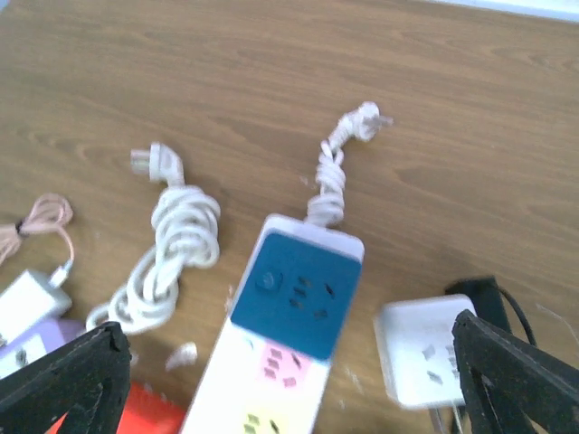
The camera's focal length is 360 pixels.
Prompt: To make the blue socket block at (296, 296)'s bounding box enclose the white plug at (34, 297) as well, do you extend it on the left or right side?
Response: Left

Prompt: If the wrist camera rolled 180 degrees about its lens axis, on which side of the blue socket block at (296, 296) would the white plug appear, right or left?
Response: Right

